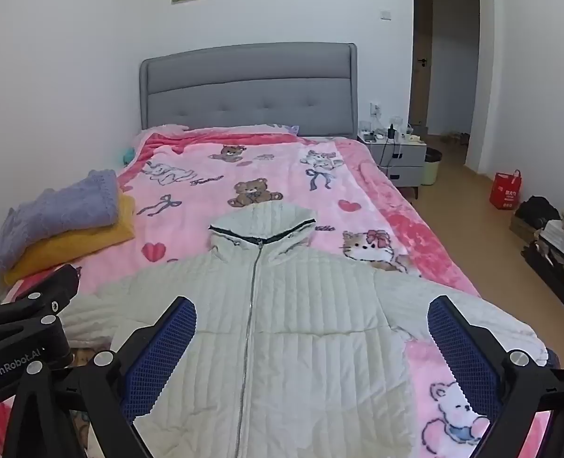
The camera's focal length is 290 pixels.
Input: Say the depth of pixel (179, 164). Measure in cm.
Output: Roughly 139.8 centimeters.
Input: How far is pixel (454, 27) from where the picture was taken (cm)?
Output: Roughly 264.9 centimeters.
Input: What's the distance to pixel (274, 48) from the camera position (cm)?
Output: Roughly 172.1 centimeters.
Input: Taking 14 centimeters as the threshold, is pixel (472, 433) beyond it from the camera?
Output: Yes.
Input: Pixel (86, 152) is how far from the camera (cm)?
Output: Roughly 121.7 centimeters.
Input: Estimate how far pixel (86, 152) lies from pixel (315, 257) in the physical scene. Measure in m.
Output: Roughly 1.325 meters.
